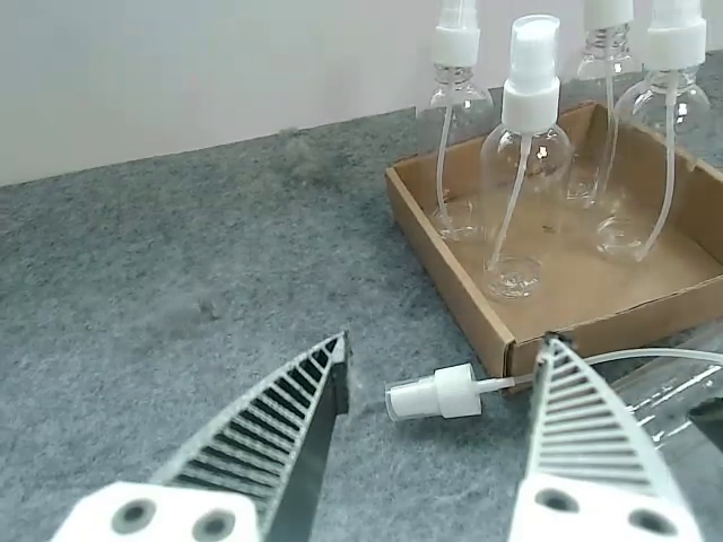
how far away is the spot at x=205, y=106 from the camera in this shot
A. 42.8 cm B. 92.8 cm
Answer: A.
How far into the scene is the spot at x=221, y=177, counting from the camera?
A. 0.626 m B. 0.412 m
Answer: B.
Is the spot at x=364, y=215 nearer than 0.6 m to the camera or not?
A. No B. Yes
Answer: B.
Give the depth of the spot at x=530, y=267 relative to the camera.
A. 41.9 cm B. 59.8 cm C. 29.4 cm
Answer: C.
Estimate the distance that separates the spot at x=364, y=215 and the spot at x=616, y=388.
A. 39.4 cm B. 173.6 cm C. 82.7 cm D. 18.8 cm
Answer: D.
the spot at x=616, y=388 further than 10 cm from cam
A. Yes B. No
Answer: A.
